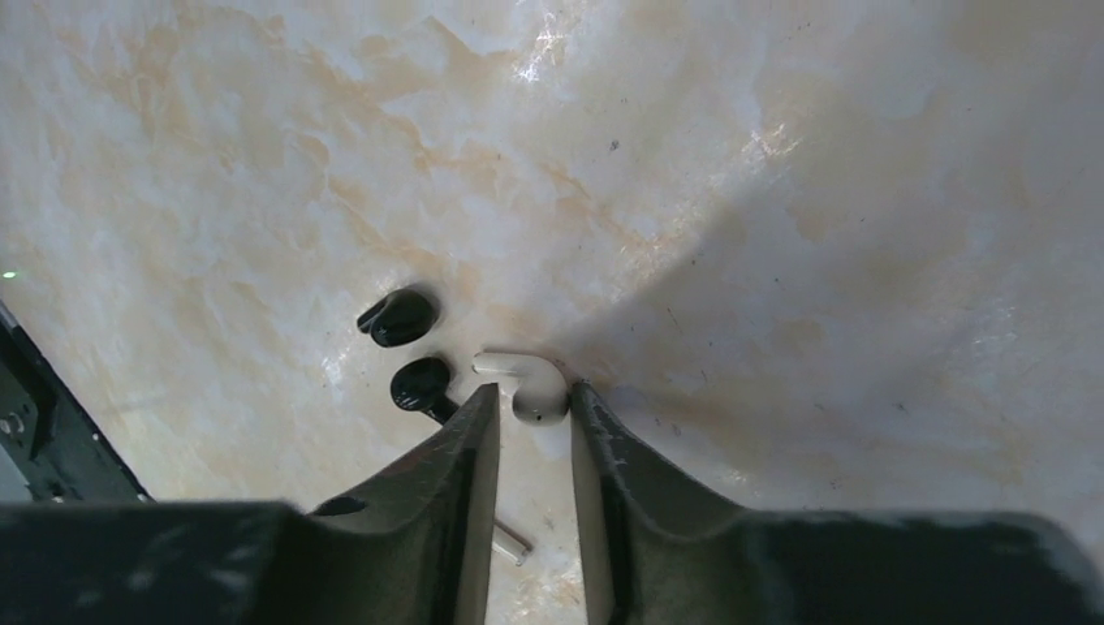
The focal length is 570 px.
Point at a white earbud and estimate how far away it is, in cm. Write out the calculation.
Pixel: (542, 391)
Opposite edges: (501, 353), (561, 419)
Size in the image = √((561 − 501)² + (419 − 353)²) = 89 px
True size ≈ 2.5 cm
Depth = focal length × true size ÷ size in the image = 570 × 2.5 ÷ 89 = 16.0 cm
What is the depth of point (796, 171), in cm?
11.2
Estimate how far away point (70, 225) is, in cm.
25.8
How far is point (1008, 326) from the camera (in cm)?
10.3
